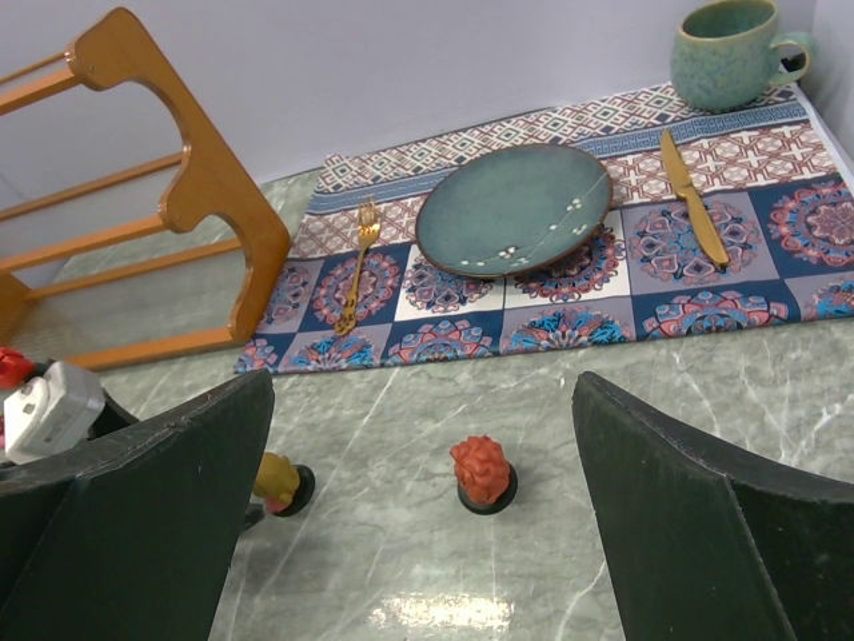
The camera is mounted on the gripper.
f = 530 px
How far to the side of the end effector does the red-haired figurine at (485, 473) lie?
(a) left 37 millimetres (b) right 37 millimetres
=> (b) right 37 millimetres
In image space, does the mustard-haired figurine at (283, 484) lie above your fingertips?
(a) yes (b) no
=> (b) no
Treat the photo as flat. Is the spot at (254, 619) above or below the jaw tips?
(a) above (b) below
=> (b) below
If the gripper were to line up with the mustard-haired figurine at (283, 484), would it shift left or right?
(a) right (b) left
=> (b) left
